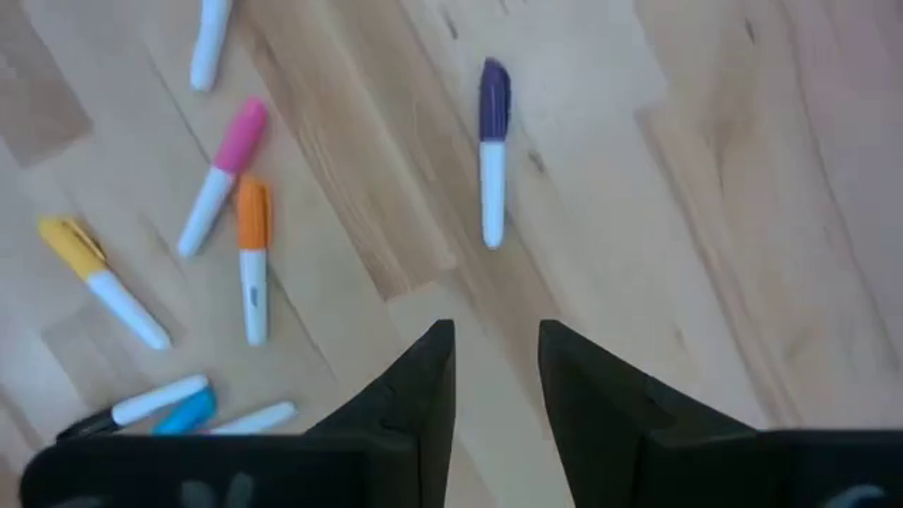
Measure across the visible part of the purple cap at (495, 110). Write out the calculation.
True size ≈ 3.7 cm
Opposite edges: (495, 59), (495, 140)
Apparent size = 140 - 59 = 81 px
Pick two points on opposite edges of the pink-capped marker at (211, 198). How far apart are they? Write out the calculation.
True size ≈ 8.8 cm
Opposite edges: (183, 255), (261, 100)
Apparent size = sqrt((261 - 183)^2 + (255 - 100)^2) = 174 px
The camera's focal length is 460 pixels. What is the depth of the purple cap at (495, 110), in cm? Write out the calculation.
Depth = focal length * true size / apparent size = 460 * 3.7 / 81 = 21.0 cm
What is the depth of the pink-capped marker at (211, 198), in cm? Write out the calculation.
Depth = focal length * true size / apparent size = 460 * 8.8 / 174 = 23.3 cm
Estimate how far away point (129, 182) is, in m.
0.234
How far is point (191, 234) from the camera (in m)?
0.229
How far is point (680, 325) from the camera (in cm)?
24.1
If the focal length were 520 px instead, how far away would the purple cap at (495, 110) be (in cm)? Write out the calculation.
Depth = focal length * true size / apparent size = 520 * 3.7 / 81 = 23.8 cm
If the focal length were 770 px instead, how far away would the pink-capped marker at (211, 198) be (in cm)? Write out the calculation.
Depth = focal length * true size / apparent size = 770 * 8.8 / 174 = 38.9 cm
